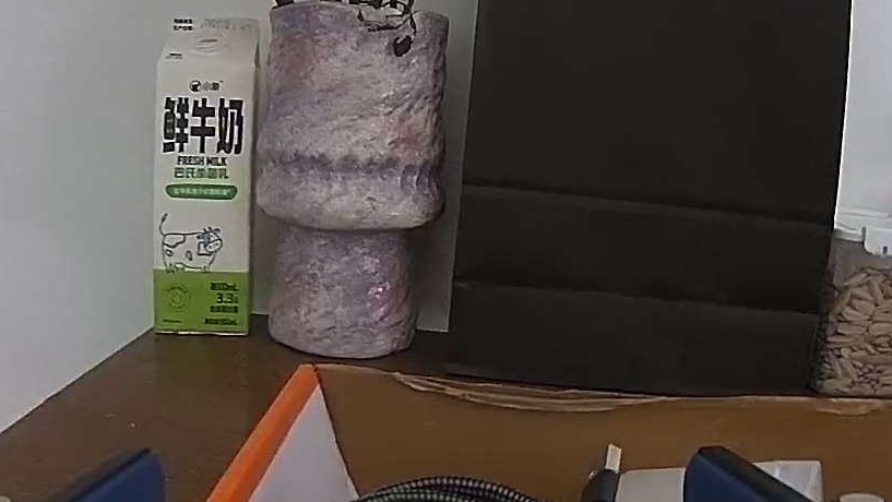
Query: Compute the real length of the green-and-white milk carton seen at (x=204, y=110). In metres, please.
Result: 0.234 metres.
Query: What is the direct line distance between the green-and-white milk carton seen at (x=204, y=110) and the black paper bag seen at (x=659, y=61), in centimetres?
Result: 31.6 centimetres.
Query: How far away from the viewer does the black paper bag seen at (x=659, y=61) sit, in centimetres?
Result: 51.0 centimetres.
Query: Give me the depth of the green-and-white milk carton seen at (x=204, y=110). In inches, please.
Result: 22.2 inches.
